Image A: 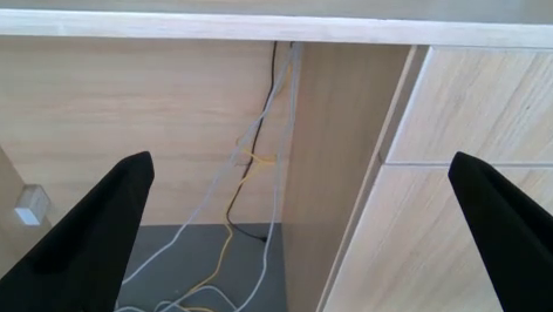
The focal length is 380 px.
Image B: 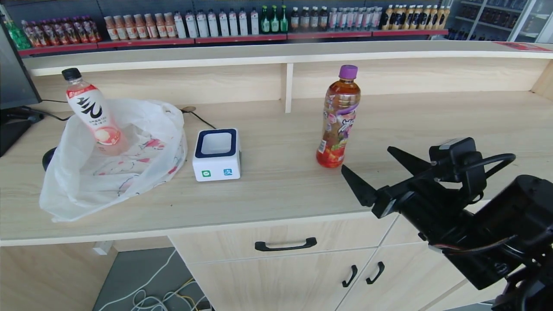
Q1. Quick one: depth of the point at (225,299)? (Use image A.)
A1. Around 106.6 cm.

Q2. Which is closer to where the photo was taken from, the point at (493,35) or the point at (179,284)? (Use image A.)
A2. Looks like the point at (493,35).

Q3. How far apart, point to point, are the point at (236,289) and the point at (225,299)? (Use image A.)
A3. About 4.3 cm apart.

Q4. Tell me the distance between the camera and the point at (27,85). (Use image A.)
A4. Roughly 84.8 cm from the viewpoint.

